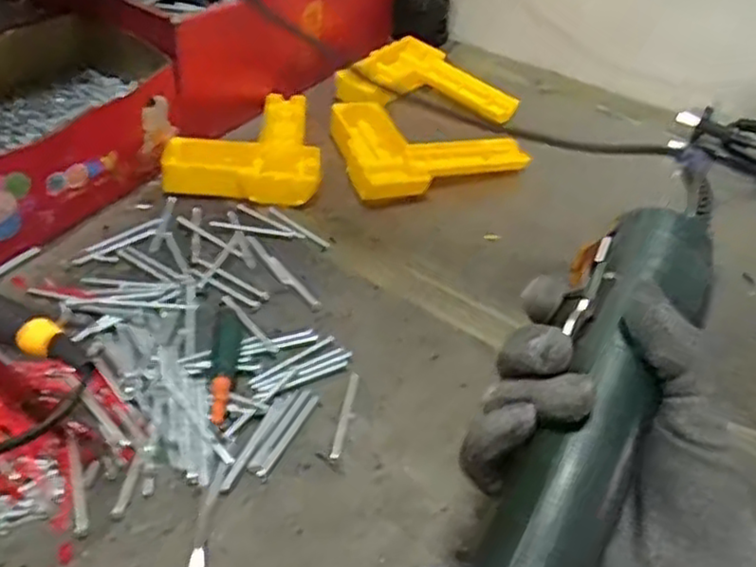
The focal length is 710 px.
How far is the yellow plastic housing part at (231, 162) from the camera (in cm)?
58.2
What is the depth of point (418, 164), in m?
0.575
